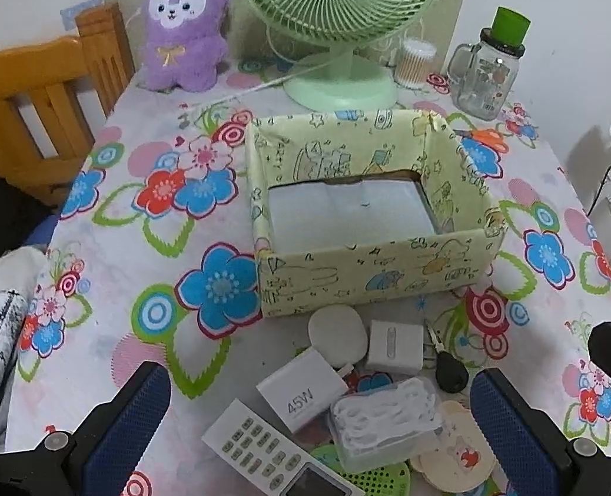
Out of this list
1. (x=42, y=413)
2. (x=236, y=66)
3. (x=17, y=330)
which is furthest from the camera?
(x=236, y=66)

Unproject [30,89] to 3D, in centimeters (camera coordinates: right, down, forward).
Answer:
(-53.8, -31.5, 50.2)

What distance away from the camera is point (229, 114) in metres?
0.475

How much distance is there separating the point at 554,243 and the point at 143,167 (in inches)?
20.74

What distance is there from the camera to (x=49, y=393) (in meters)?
0.255

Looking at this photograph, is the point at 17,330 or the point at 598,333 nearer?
the point at 598,333

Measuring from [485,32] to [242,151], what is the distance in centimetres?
39.6

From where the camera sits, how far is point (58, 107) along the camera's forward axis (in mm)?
555

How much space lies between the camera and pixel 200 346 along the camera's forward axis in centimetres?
29.6

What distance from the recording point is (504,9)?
0.379 meters

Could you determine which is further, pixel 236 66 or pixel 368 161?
pixel 236 66

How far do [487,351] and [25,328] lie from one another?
1.535ft

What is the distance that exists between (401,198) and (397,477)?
0.283 metres

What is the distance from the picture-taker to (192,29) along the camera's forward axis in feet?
1.405

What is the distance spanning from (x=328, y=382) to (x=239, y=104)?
1.315ft

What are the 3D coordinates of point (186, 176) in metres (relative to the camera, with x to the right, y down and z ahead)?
(-0.140, -0.085, 0.406)

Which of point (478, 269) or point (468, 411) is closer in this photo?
point (468, 411)

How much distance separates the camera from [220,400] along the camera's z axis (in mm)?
272

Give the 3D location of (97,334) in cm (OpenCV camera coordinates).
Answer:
(-19.7, 7.9, 29.4)

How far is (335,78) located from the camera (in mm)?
495

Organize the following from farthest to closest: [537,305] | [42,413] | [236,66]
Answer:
1. [236,66]
2. [537,305]
3. [42,413]

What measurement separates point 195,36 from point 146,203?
0.260 meters

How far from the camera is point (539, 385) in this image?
283 millimetres
